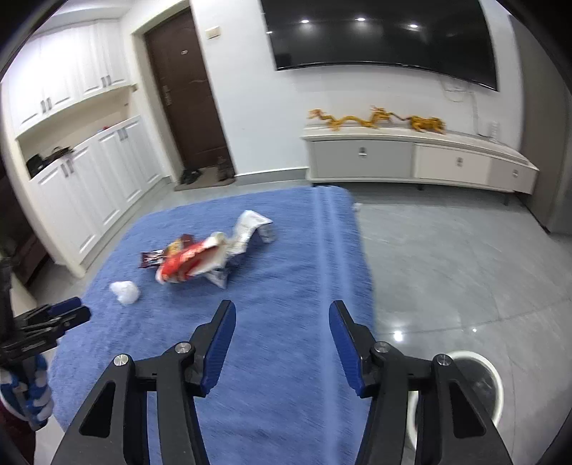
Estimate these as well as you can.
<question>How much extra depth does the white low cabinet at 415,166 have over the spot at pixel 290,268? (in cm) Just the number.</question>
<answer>73.6</answer>
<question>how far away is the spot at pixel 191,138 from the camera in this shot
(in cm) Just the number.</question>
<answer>209.2</answer>
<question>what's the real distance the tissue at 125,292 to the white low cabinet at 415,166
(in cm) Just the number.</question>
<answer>139.8</answer>
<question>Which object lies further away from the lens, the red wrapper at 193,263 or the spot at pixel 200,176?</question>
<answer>spot at pixel 200,176</answer>
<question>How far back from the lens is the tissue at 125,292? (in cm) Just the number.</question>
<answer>30.4</answer>
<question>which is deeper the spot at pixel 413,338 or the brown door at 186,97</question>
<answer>brown door at 186,97</answer>
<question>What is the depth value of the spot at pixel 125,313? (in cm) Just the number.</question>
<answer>30.3</answer>
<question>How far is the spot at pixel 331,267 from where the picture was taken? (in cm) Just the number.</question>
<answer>30.1</answer>
